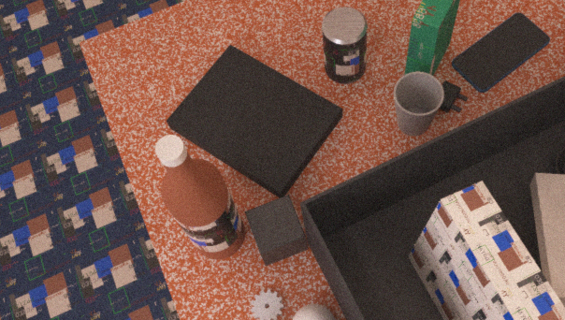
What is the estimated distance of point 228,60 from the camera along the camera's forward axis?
1078 mm

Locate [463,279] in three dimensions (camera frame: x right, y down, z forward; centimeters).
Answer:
(21.2, 13.9, 79.4)

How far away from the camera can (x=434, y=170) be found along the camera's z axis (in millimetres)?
936

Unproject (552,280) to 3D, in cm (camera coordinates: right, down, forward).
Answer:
(33.1, 14.8, 83.0)

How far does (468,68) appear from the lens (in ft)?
3.469

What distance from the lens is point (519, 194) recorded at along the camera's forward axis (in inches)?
38.34

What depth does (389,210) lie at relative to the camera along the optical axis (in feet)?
3.221

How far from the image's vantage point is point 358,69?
104.3 cm

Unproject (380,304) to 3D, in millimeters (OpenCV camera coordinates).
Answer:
(133, 197, 930)

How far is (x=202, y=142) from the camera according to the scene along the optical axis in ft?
3.360

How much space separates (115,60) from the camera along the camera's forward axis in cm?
113.2

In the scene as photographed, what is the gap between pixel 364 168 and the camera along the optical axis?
3.329ft
